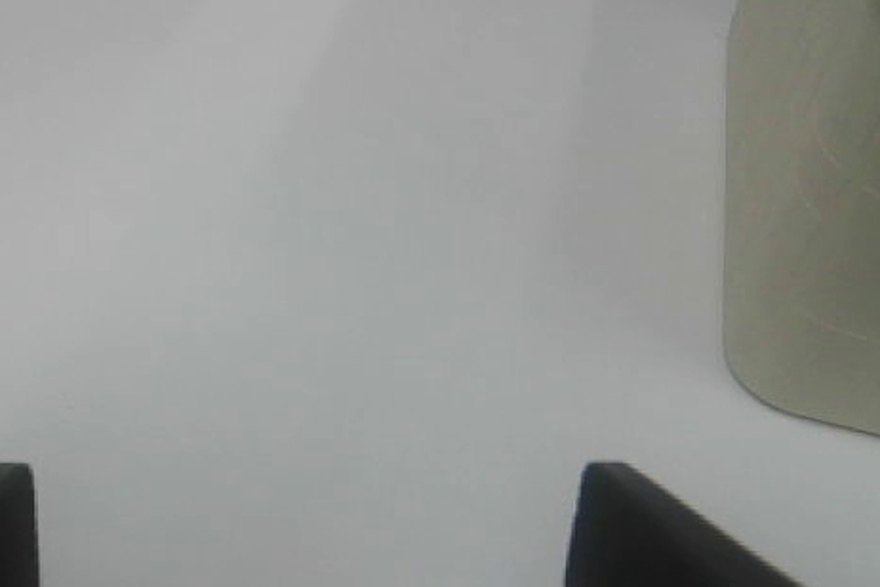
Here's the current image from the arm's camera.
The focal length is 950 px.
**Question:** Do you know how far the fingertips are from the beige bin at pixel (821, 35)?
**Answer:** It measures 12.6 inches.

